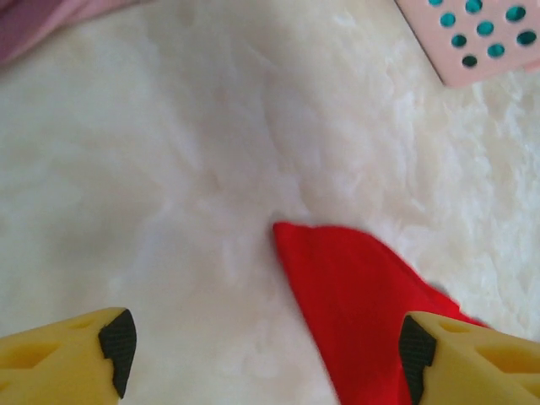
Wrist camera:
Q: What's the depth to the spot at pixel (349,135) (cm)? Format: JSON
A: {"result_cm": 18.3}
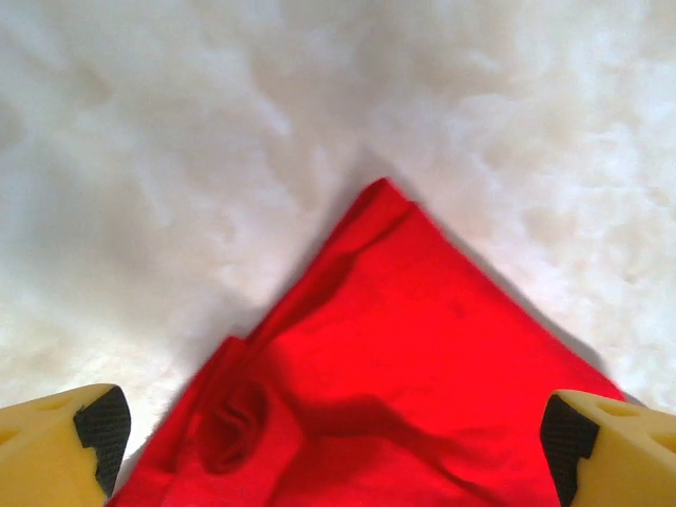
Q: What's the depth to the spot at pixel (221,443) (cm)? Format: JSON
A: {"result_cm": 14.1}
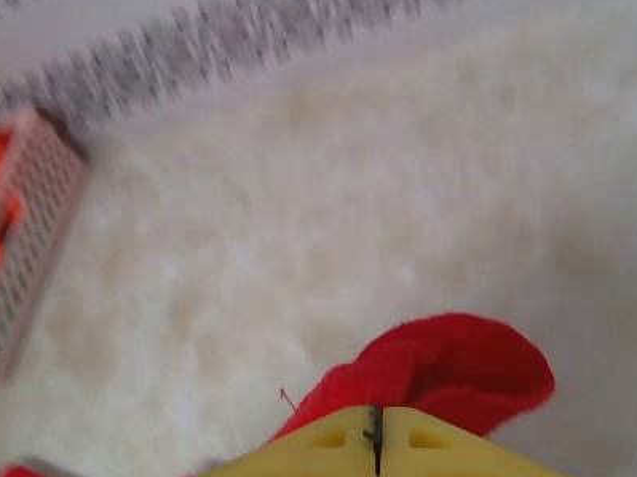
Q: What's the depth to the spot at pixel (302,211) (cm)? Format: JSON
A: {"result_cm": 47.0}
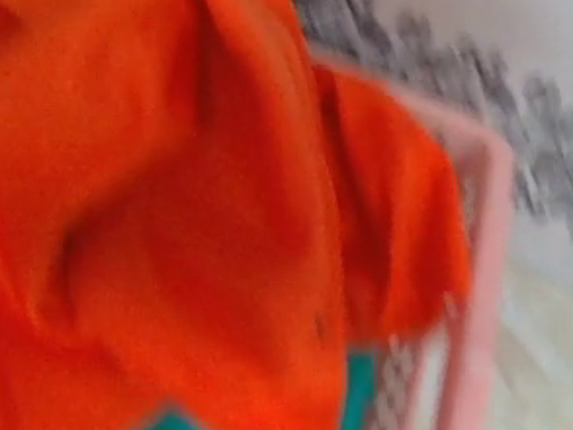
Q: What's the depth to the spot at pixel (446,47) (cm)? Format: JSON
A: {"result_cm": 32.3}
